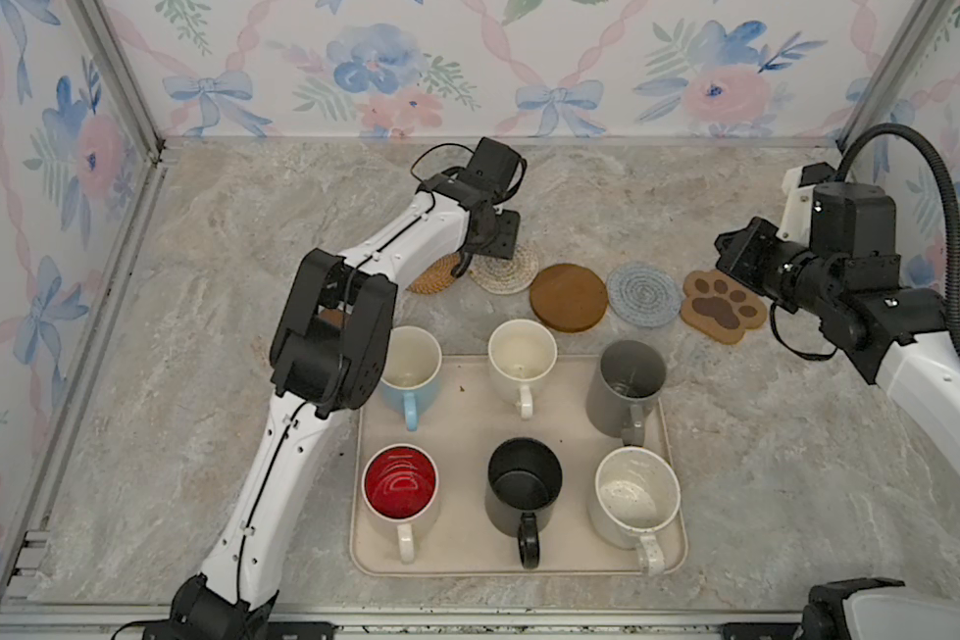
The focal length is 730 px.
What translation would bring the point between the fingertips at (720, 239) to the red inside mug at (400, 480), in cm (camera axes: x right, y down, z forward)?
-36.7, 28.0, 0.9
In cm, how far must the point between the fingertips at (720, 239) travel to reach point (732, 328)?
22.0
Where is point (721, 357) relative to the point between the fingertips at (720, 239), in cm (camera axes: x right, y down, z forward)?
5.3, 16.2, 14.4
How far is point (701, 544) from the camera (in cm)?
83.2
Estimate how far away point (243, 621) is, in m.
0.647
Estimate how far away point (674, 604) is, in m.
0.795
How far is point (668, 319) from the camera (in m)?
1.016
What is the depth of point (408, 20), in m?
1.083
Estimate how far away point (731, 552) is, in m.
0.830
